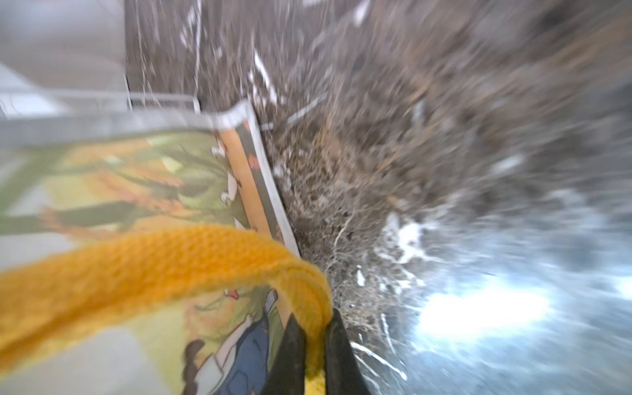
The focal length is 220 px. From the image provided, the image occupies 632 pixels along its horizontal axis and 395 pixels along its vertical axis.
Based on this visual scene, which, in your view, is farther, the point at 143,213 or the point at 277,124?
the point at 277,124

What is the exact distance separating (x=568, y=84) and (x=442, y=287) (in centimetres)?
9.3

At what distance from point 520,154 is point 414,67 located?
0.179 feet

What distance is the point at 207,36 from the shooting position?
0.655ft

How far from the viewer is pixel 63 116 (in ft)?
0.366

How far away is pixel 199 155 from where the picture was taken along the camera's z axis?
0.528ft

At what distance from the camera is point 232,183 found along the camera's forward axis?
0.184m

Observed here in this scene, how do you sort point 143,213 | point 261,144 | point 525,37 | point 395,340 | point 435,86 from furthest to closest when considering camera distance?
1. point 261,144
2. point 395,340
3. point 143,213
4. point 435,86
5. point 525,37

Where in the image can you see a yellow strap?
(171,260)

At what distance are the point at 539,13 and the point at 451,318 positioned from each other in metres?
0.127

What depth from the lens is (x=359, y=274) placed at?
6.02 inches

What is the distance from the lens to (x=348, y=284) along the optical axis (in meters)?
0.162

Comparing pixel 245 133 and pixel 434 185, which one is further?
pixel 245 133

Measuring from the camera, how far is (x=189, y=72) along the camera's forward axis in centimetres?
24.0

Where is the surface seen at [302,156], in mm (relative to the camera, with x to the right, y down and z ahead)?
(-10, -26, 161)

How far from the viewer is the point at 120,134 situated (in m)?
0.130

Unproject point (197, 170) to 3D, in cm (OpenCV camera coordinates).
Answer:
(-8.3, -1.7, 15.6)

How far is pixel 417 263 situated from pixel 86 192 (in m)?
0.176
